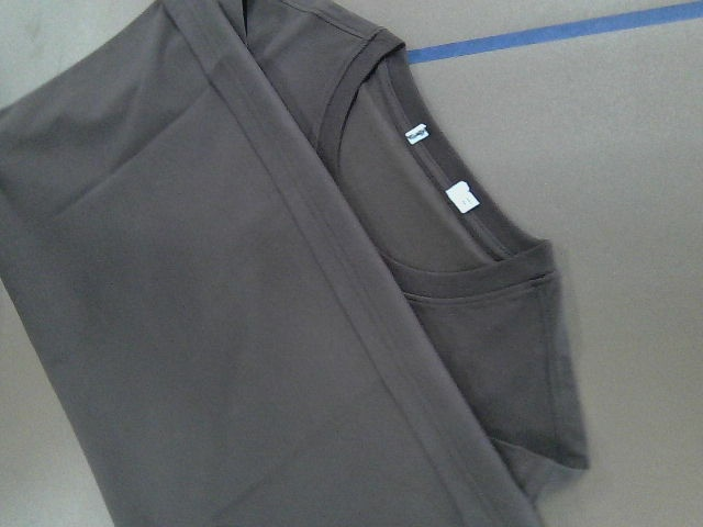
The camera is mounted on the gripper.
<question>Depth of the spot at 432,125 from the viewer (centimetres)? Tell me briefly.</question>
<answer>Roughly 33.5 cm.</answer>
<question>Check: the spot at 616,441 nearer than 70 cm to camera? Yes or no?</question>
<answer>yes</answer>
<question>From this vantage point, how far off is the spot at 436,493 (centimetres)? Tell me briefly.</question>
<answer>Roughly 30.4 cm from the viewpoint.</answer>
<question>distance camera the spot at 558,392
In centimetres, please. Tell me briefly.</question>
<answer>That's 29.7 cm.</answer>
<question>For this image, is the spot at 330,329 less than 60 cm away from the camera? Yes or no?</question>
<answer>yes</answer>
